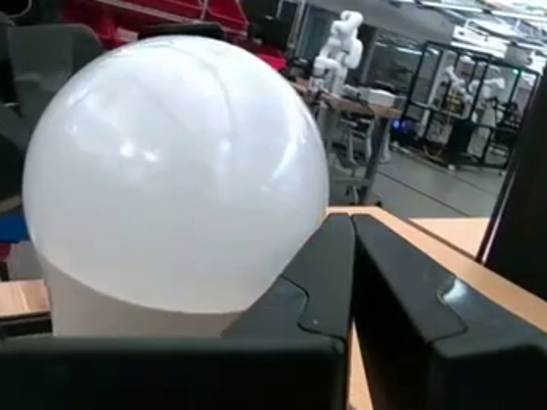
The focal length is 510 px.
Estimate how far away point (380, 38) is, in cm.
605.6
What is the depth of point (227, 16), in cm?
435.3
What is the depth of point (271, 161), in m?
0.106
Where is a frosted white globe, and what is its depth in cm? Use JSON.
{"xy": [175, 177], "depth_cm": 9.7}
